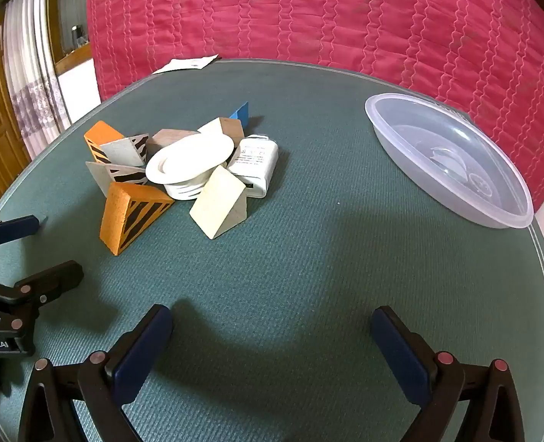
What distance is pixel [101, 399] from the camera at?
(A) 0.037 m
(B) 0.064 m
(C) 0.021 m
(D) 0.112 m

A

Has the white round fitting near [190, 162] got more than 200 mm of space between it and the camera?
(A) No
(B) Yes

A

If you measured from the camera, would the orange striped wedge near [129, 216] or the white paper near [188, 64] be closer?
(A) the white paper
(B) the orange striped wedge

B

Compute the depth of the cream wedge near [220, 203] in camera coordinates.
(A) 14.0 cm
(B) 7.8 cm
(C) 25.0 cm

A

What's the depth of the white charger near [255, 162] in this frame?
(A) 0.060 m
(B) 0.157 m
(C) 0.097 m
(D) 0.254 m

B

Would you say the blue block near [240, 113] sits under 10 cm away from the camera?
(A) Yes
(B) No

B

